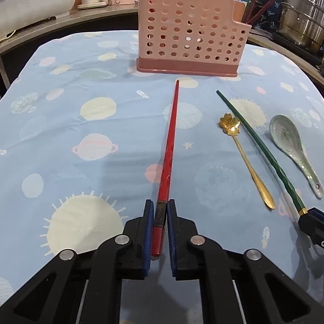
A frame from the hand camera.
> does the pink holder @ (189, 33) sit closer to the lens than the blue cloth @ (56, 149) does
No
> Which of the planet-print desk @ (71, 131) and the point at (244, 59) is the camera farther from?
point at (244, 59)
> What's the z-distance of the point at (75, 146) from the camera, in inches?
6.7
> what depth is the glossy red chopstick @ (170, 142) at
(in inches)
6.9
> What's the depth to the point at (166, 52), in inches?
9.7
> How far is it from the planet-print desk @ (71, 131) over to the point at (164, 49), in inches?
7.3
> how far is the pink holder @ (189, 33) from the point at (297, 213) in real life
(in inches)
10.8
